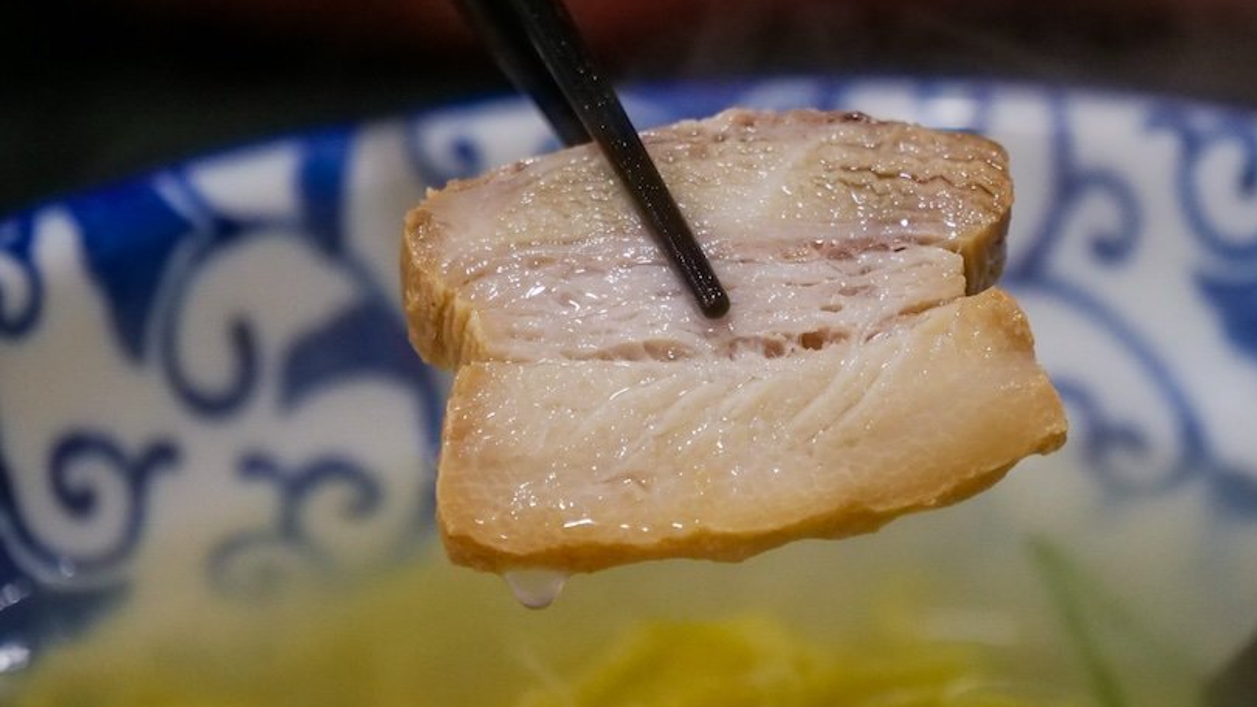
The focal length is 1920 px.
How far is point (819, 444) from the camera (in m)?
0.182
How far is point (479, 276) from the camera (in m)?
0.191
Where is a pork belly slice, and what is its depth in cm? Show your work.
Position in the image: (743, 389)
Edges: (454, 385), (1012, 301)
Size in pixels = sqrt((1012 - 454)**2 + (385 - 301)**2) = 564 px
Physical size ~ 5.5 cm
Depth = focal length * physical size / size in pixels = 1920 * 5.5 / 564 = 18.7 cm
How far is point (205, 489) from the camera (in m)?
0.262
